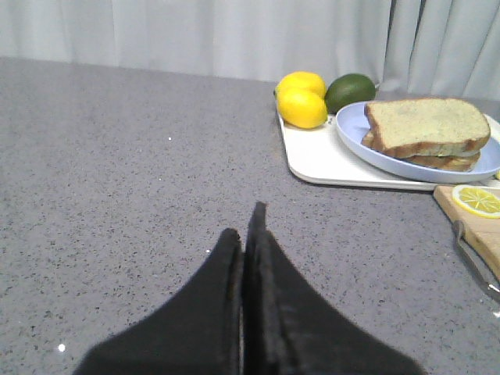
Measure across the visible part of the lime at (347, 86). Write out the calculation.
Physical span ~ 5.0 cm
Edges: (343, 75), (353, 103)
Span in pixels = sqrt((353 - 343)**2 + (103 - 75)**2) = 30 px
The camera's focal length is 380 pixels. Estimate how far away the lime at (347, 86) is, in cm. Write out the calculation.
Depth = focal length * physical span / span in pixels = 380 * 5.0 / 30 = 63.3 cm
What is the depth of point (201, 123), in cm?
57.4
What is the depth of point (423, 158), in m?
0.492
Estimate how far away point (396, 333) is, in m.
0.290
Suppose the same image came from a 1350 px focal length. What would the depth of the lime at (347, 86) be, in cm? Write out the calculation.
Depth = focal length * physical span / span in pixels = 1350 * 5.0 / 30 = 225.0 cm
